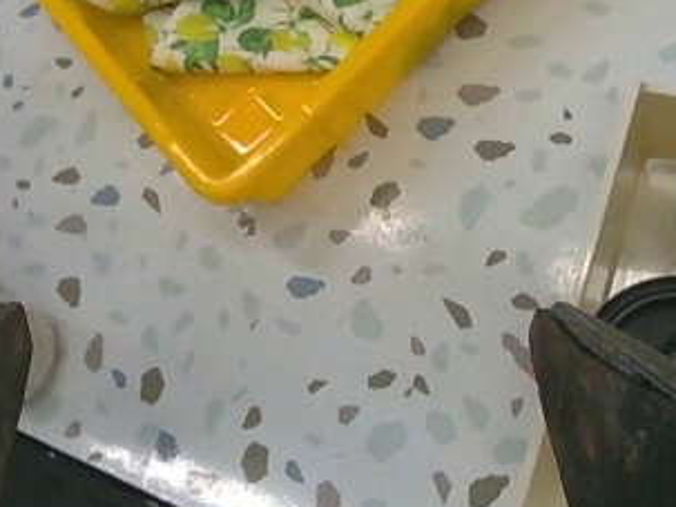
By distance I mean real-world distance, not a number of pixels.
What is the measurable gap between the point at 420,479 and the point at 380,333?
0.226 ft

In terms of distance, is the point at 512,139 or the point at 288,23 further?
the point at 288,23

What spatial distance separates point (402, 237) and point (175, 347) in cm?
13.2

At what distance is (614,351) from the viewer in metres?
0.118

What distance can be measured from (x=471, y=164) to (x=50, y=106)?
0.262m

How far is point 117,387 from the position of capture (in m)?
0.463

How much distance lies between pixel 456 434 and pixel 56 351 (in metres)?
0.224

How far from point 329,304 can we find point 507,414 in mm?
99

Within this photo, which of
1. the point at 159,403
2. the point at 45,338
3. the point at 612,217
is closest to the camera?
the point at 612,217

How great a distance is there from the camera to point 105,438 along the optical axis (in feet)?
1.505

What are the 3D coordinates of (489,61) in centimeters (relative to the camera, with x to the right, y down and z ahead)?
(7.5, -9.6, 43.9)

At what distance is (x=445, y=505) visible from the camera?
398 mm

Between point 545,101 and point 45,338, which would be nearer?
point 545,101

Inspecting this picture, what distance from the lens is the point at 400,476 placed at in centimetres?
40.7

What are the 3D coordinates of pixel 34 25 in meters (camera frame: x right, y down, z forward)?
(-0.194, -0.145, 0.543)

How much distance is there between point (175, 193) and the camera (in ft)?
1.574

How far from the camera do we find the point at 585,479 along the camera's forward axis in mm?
126

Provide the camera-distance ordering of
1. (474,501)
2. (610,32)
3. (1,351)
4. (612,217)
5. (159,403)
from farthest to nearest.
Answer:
(159,403)
(610,32)
(474,501)
(612,217)
(1,351)

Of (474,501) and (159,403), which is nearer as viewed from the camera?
(474,501)

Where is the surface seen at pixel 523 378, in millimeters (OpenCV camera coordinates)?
(82, 55, 400)

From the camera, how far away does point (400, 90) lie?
0.451 meters

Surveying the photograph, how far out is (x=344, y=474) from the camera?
16.35 inches

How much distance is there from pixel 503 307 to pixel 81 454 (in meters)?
0.232
